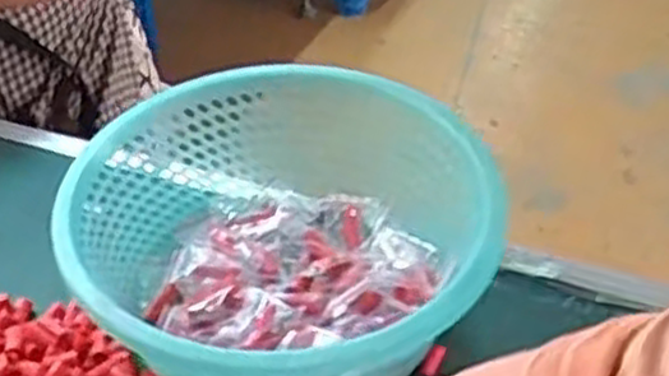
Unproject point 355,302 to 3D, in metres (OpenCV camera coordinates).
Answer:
(0.012, 0.073, 0.598)

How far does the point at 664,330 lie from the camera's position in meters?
0.295

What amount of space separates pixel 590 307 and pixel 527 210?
130.2 cm

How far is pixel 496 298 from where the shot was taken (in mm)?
644

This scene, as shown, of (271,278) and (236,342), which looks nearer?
(236,342)

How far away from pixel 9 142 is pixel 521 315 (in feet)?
1.525

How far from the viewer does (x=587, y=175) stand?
6.539ft

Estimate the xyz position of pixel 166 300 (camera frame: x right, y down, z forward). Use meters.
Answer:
(-0.113, 0.075, 0.616)

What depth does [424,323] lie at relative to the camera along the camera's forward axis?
0.526m

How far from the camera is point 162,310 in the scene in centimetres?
61.3

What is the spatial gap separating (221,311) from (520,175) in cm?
143.3

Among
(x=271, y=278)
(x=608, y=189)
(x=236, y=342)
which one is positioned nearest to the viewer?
(x=236, y=342)

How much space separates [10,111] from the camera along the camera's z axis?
38.83 inches

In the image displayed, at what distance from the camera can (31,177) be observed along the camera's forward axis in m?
0.792

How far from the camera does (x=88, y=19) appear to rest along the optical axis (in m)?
1.032

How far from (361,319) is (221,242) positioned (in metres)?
0.124

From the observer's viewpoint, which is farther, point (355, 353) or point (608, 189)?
point (608, 189)

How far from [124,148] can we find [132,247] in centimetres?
7.3

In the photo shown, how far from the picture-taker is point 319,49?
262.7 cm

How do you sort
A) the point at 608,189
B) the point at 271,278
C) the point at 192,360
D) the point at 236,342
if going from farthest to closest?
the point at 608,189, the point at 271,278, the point at 236,342, the point at 192,360

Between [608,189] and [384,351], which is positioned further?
[608,189]

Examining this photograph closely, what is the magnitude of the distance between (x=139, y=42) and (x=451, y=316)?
0.686 m

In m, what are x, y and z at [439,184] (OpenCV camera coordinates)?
(0.072, -0.003, 0.664)
